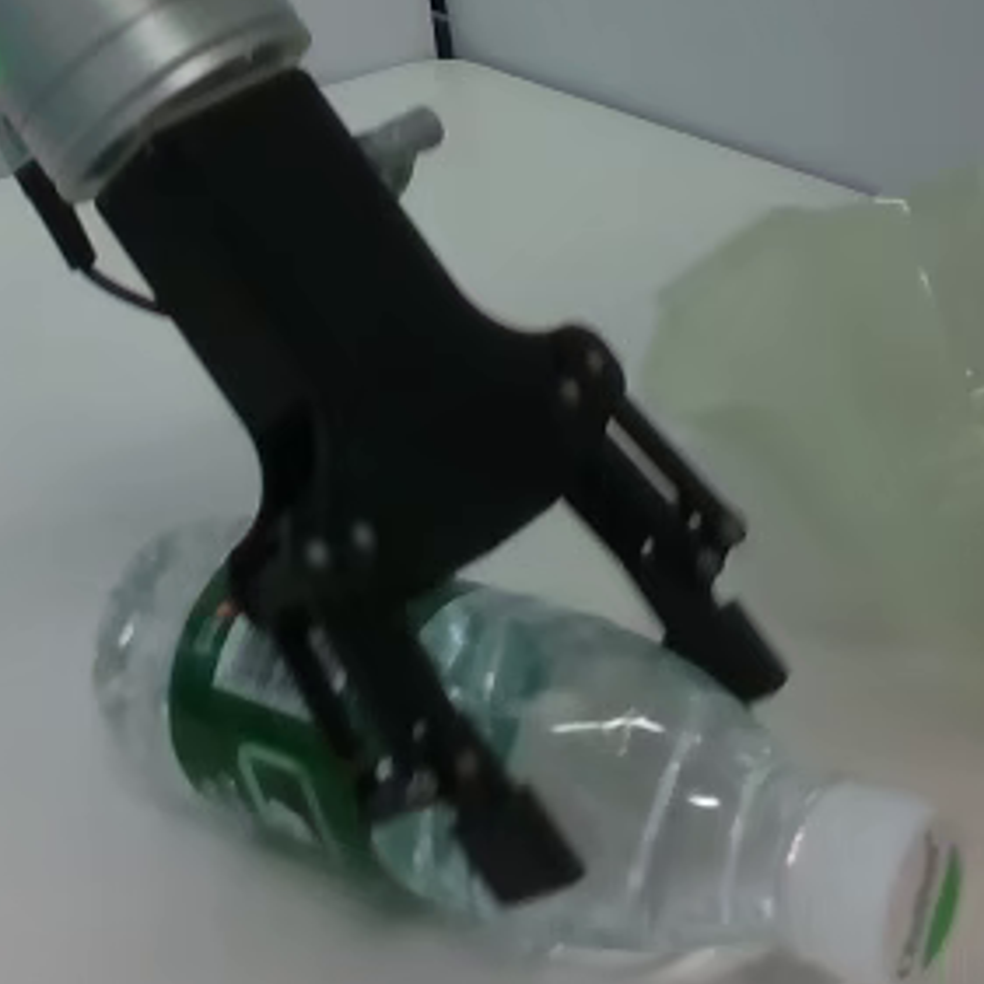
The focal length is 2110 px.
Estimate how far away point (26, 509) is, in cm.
62.5
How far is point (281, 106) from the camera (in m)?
0.371
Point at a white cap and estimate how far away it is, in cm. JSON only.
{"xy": [870, 891], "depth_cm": 35.2}
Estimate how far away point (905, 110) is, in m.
0.717
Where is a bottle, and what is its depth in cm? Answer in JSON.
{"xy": [712, 845], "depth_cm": 37.2}
